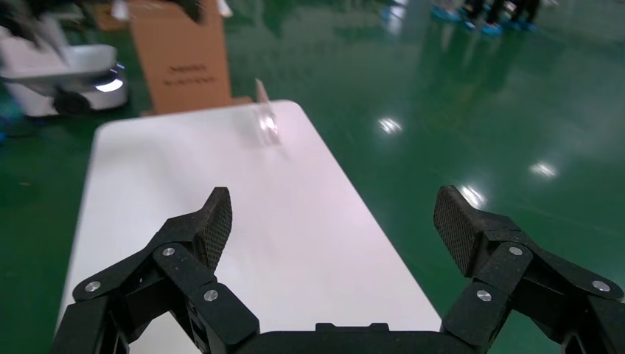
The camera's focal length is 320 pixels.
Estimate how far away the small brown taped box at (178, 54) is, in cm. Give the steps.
Actual span ≈ 28.1 cm
Edge pixels: (142, 65), (224, 42)
Span in the image = sqrt((224 - 142)^2 + (65 - 42)^2) = 85 px
Depth = focal length * actual span / span in the image = 320 * 28.1 / 85 = 105.8 cm
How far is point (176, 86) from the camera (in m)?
1.148
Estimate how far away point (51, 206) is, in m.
0.998
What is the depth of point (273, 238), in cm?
62.6
